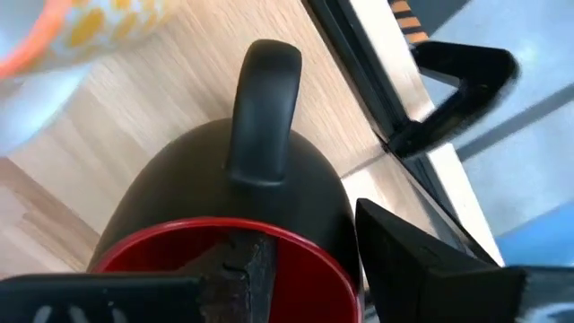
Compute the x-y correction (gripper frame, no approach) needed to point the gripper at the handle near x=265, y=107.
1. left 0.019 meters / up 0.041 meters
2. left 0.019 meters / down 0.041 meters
1.
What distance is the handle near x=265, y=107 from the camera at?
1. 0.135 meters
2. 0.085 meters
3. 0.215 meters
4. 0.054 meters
2.
